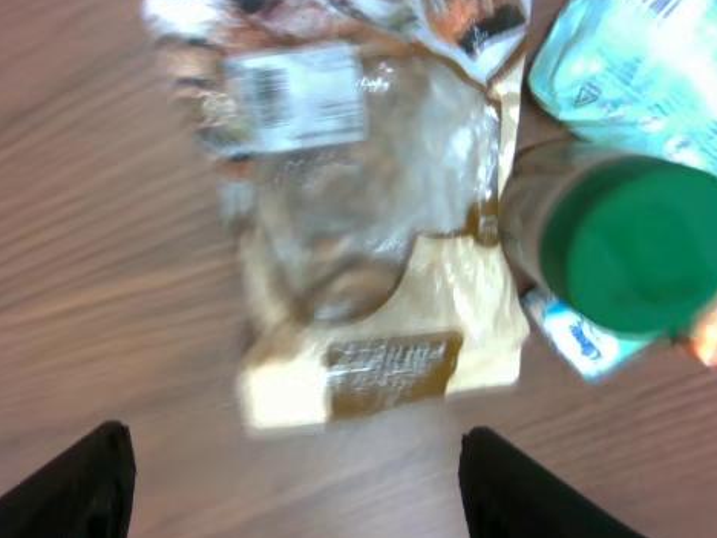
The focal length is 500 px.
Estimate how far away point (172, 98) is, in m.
0.223
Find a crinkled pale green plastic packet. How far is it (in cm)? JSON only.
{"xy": [667, 72], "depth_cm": 20.0}
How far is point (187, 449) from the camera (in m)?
0.295
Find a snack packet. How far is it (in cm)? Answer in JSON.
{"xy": [356, 137], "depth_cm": 20.1}
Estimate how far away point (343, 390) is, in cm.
25.4
